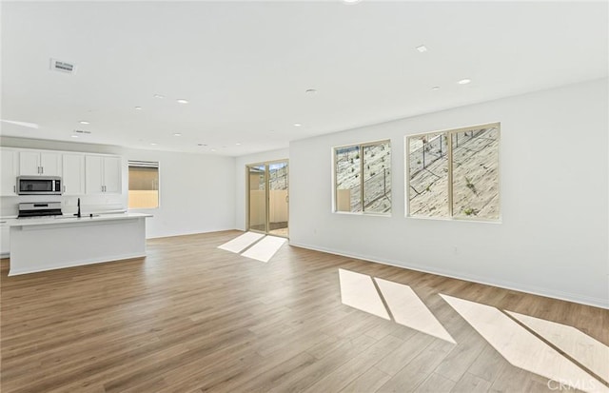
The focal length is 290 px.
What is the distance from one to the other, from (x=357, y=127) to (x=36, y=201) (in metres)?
7.68

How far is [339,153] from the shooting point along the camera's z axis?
21.8 ft

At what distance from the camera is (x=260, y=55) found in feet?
9.19

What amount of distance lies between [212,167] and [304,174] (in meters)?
4.23

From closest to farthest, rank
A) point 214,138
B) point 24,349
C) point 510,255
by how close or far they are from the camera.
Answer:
point 24,349
point 510,255
point 214,138

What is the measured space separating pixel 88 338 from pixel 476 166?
17.7 feet

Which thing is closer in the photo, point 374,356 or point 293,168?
point 374,356

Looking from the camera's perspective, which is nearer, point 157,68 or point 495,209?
point 157,68

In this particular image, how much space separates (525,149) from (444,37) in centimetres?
247

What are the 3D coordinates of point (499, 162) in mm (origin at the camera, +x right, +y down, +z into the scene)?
(2846, -501, 4266)

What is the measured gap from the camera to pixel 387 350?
254 cm

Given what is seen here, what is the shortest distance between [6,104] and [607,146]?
25.9 ft

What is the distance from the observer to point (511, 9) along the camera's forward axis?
2145 millimetres

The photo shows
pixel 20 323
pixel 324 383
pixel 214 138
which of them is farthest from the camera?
pixel 214 138

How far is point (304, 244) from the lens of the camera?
7.32 metres

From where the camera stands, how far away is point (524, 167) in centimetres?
402

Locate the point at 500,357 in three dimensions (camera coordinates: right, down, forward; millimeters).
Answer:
(1623, 1334, 2420)

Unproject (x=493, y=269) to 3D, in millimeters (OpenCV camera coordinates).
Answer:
(2760, 1071, 4262)

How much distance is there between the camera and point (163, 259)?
6.06 m

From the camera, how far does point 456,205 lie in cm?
481

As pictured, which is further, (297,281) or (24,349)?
(297,281)

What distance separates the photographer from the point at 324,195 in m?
6.80

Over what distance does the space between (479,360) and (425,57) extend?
2.76 metres
